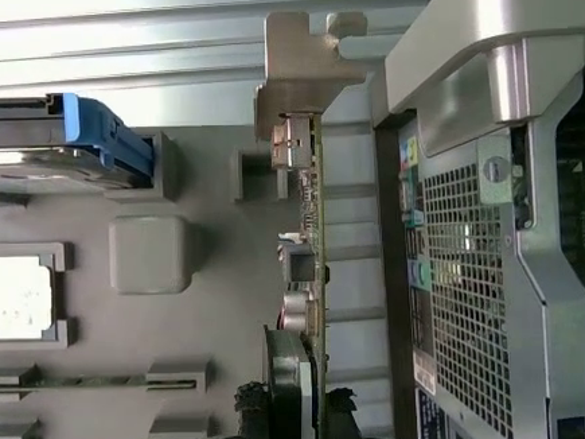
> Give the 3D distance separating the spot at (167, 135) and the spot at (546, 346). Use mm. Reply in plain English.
The segment joining the spot at (167, 135) and the spot at (546, 346) has a length of 245 millimetres.
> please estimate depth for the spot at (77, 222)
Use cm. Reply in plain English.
The distance between the lens and the spot at (77, 222) is 32.5 centimetres.
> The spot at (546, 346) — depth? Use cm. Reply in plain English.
The spot at (546, 346) sits 17.8 centimetres from the camera.
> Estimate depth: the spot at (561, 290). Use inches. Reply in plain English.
Along the camera's viewing axis, the spot at (561, 290) is 7.1 inches out.
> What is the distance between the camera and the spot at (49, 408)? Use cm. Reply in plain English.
The depth of the spot at (49, 408) is 32.1 centimetres.
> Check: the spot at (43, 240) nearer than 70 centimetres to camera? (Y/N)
Y
